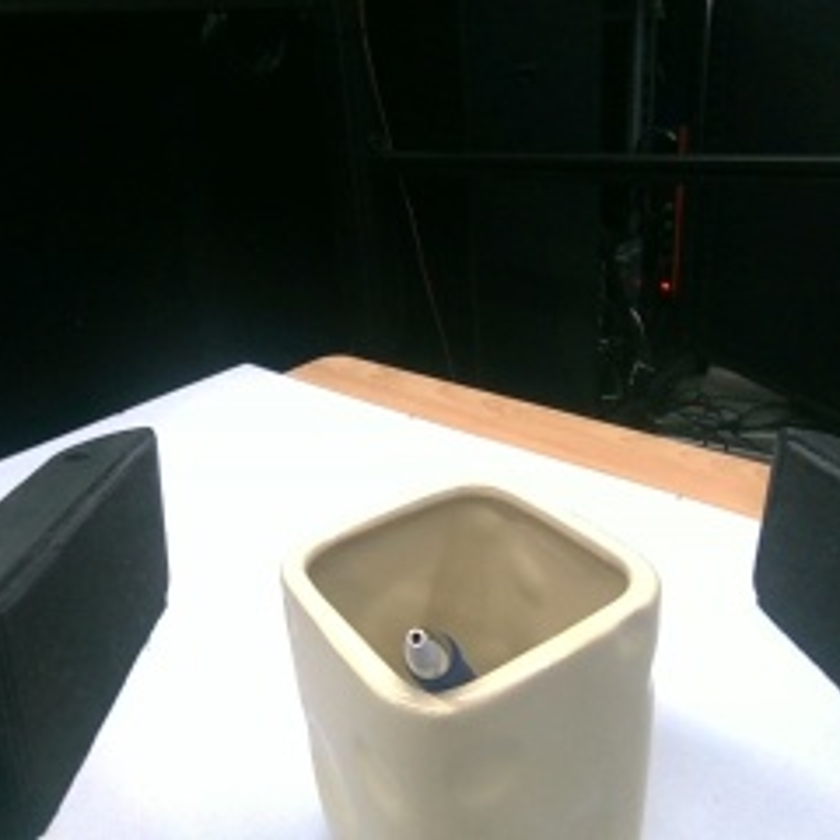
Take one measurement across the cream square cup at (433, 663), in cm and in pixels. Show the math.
Actual span ≈ 9.1 cm
Opposite edges: (295, 663), (649, 663)
Apparent span = 649 - 295 = 354 px
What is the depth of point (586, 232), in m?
1.495
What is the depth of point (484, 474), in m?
0.466
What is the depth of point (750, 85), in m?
1.710
